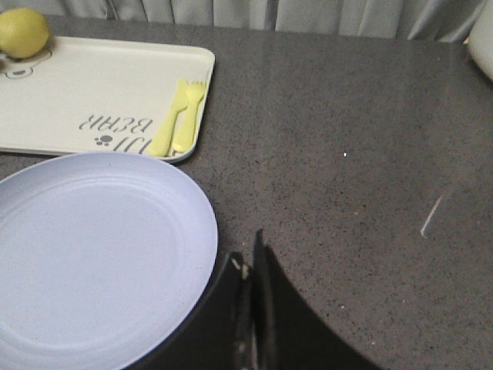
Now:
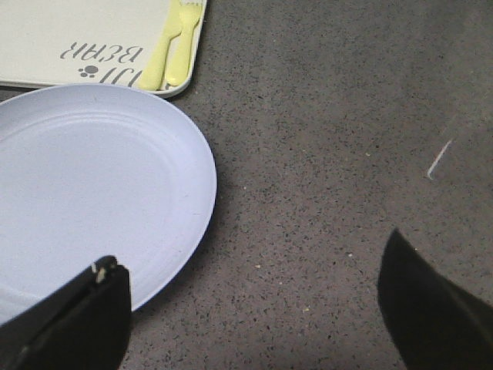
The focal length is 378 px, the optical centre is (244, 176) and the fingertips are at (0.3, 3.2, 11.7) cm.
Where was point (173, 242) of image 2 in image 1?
[177, 295]
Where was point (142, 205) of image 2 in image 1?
[149, 260]
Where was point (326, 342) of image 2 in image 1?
out of view
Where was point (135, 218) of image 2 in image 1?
[142, 272]
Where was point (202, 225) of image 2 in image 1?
[204, 279]
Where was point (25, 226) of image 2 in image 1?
[40, 280]
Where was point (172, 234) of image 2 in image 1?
[176, 287]
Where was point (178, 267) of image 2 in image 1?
[181, 318]
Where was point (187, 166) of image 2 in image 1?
[191, 224]
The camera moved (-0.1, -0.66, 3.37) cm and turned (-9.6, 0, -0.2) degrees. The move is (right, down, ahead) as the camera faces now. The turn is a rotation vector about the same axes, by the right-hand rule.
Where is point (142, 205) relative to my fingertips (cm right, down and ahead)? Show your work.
Match in image 1: (149, 260)
Lens distortion: small
Without the rotation = (149, 260) rotated by (9.6, 0, 0.2) degrees = (151, 195)
Disparity in y = 195 - 205 = -10 px
Pixels from centre = 195 - 176 = 19 px
Depth = (focal length * move down - pixels from centre * move ahead) / disparity = (378 * (-0.66) - 19 * 3.37) / (-10) = (-249.48 - 64.03) / (-10) = -313.51 / (-10) = 31.4 cm
Right of the camera = (x - centre x) * depth / focal length = (142 - 244) * 31.4 / 378 = -8.5 cm
Down from the camera = (y - centre y) * depth / focal length = (205 - 176) * 31.4 / 378 = 2.4 cm
From the fingertips = (right, down, depth) - fingertips = (-8.5, 2.4, 31.4) - (0.3, 3.2, 11.7) = (-8.8, -0.8, 19.7) cm
If I closed now, would that point be between the fingertips? no
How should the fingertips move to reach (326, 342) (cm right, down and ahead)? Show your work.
Match in image 1: out of view, so can't triangulate
Depth ~ 25.7 cm
Right of the camera = (x - centre x) * depth / focal length = (326 - 244) * 25.7 / 378 = 5.6 cm
Down from the camera = (y - centre y) * depth / focal length = (342 - 176) * 25.7 / 378 = 11.3 cm
From the fingertips = (right, down, depth) - fingertips = (5.6, 11.3, 25.7) - (0.3, 3.2, 11.7) = (5.3, 8.1, 14.0) cm
If I closed now, would that point be between the fingertips? no
